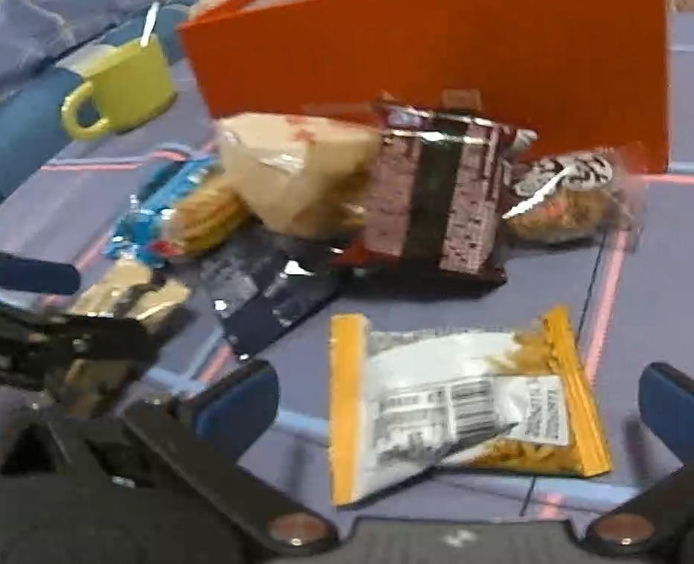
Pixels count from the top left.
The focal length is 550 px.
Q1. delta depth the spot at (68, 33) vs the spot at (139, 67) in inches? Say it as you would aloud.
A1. Twenty-one inches

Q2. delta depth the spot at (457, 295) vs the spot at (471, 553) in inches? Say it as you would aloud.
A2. Seven inches

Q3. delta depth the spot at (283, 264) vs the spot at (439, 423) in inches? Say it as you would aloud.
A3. Four inches

